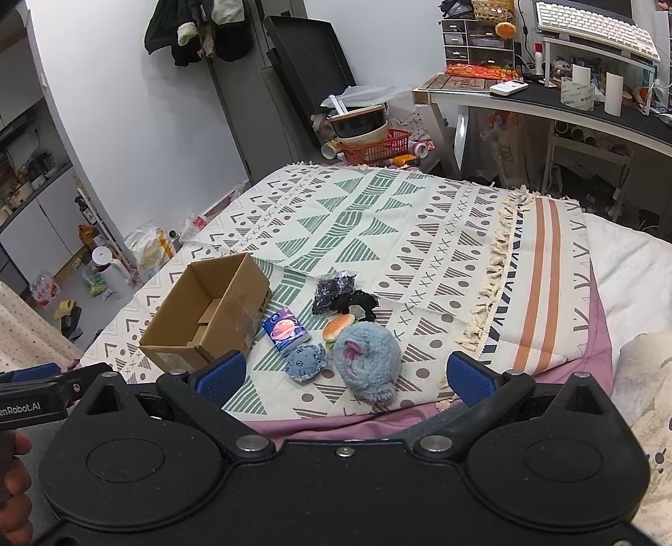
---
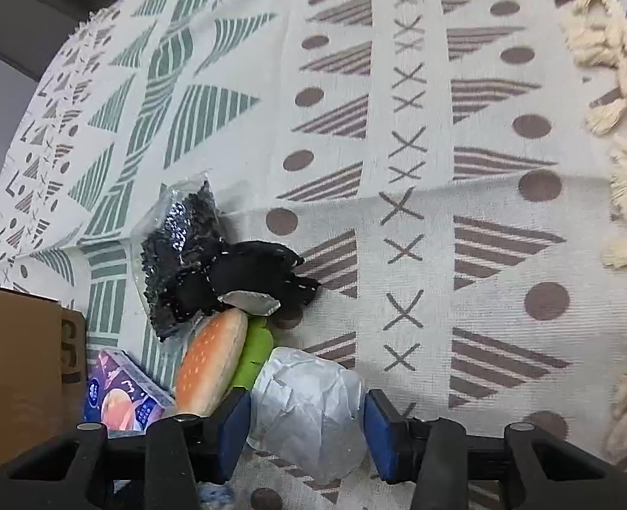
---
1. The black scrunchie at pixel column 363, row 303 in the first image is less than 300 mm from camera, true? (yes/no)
no
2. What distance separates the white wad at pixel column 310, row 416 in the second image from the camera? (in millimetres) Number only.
122
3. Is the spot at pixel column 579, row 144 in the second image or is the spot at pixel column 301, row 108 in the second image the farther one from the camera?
spot at pixel column 301, row 108 in the second image
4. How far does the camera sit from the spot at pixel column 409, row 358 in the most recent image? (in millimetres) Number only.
168
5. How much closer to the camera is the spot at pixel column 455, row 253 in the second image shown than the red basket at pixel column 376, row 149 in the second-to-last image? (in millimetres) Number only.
639
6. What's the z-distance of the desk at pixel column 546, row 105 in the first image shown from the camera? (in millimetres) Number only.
462
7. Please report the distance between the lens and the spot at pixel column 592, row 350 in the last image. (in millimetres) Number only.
126
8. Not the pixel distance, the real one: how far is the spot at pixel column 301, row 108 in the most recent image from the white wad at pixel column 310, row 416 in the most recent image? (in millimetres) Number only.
177
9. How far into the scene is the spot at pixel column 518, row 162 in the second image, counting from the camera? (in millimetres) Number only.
168
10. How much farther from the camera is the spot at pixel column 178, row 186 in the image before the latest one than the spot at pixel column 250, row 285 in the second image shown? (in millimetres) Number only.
1304
